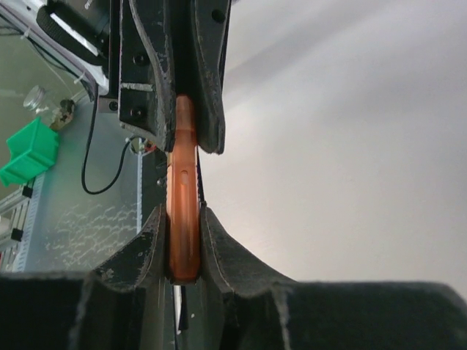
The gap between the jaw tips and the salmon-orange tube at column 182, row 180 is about 27 millimetres.
